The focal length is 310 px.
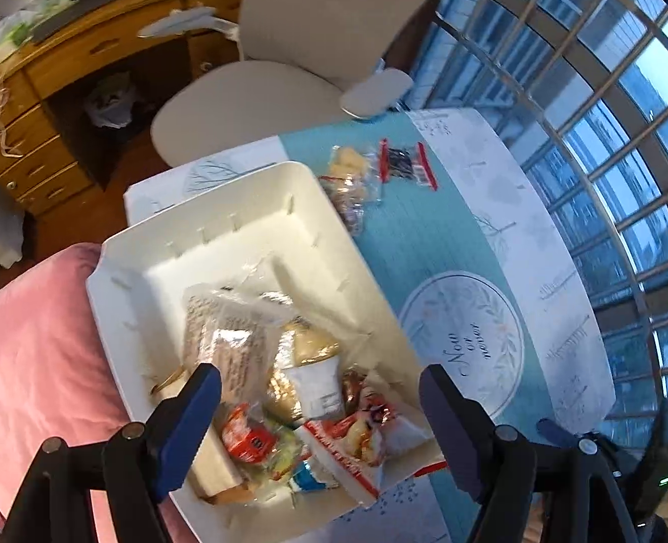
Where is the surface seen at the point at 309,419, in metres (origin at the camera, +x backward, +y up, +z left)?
(-0.262, -0.134, 0.021)

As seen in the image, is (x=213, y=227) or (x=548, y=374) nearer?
(x=213, y=227)

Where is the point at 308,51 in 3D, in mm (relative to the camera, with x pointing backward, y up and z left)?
(-651, 560, 55)

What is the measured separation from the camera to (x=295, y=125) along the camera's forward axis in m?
0.686

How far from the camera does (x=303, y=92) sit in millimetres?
725

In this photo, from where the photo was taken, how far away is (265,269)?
0.316m

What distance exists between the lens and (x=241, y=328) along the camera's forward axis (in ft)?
0.826

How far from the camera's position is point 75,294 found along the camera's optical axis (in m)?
0.404

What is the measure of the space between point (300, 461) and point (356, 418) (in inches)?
2.77

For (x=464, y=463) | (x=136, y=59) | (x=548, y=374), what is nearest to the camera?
(x=464, y=463)

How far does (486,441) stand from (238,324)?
22.0cm

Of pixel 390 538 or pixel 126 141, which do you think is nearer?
pixel 390 538

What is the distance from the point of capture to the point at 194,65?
761mm

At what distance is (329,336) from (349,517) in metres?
0.214

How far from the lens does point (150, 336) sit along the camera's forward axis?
299 millimetres

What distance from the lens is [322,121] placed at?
70.5 centimetres

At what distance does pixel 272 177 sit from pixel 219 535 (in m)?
0.360

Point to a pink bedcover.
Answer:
(15, 349)
